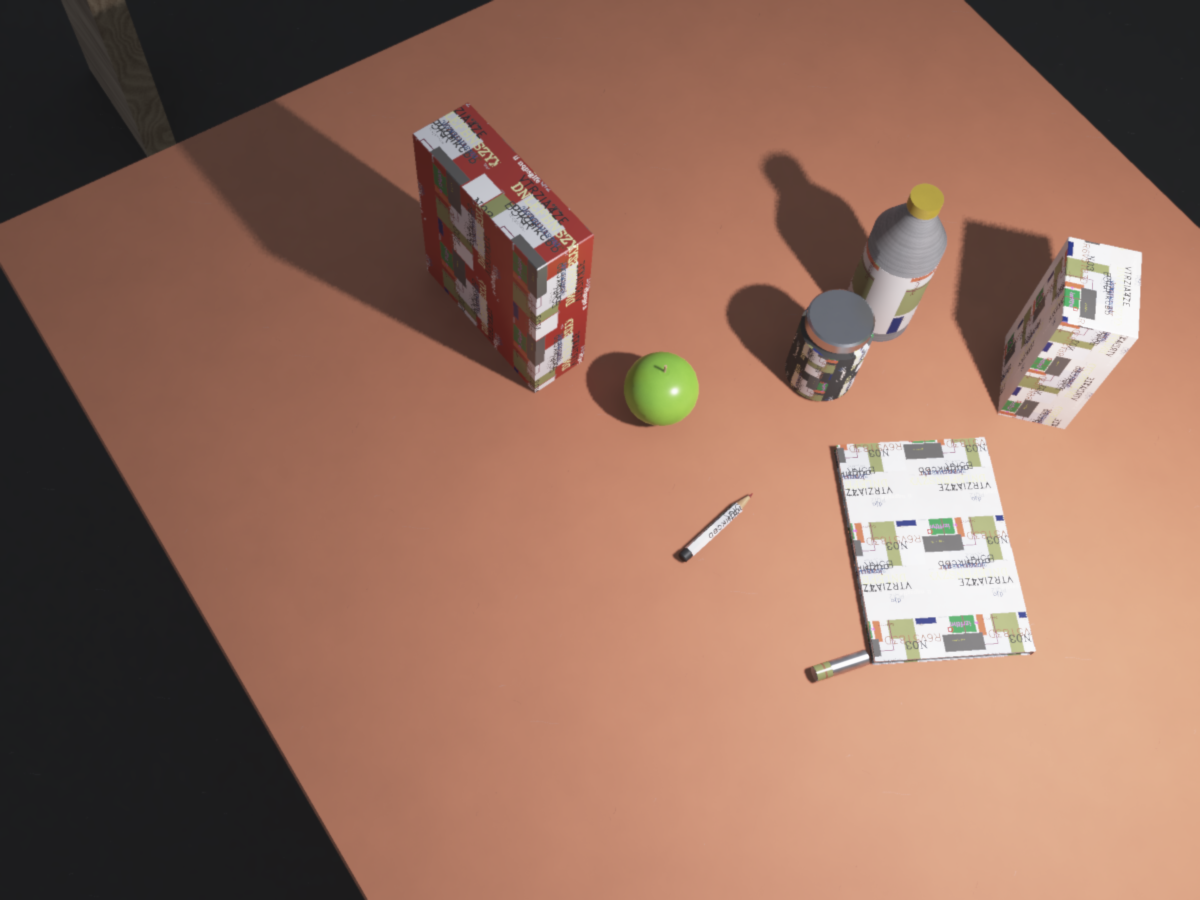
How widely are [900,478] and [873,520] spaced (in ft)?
0.173

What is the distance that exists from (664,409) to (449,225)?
25.7 centimetres

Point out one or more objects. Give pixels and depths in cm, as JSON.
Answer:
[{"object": "pencil", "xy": [713, 529], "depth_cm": 119.9}, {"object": "bottle", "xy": [901, 260], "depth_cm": 119.2}]

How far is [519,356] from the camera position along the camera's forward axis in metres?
1.238

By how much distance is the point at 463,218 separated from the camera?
3.770ft

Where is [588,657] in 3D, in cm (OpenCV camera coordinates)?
(-1.0, 18.2, 114.9)

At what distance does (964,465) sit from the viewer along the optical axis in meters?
1.241

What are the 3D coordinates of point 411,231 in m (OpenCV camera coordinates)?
(-0.192, -0.223, 1.340)

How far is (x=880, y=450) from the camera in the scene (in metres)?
1.244

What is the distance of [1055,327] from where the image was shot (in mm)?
1145

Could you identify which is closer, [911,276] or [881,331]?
[911,276]

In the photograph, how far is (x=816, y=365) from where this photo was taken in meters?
1.218

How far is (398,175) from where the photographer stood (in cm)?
137.0

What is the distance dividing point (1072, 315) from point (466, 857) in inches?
26.99

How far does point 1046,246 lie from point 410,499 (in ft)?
2.336

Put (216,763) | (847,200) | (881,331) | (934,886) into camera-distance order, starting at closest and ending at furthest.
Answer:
(934,886) < (881,331) < (847,200) < (216,763)

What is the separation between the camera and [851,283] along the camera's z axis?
4.221 ft

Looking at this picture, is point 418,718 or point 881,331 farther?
point 881,331
